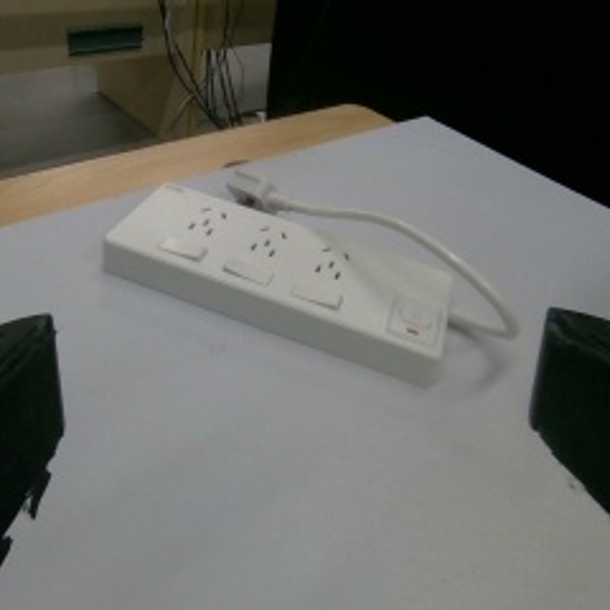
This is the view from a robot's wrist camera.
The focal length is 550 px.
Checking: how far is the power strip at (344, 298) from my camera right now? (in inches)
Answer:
12.9 inches
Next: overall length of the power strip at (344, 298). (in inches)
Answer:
8.2 inches
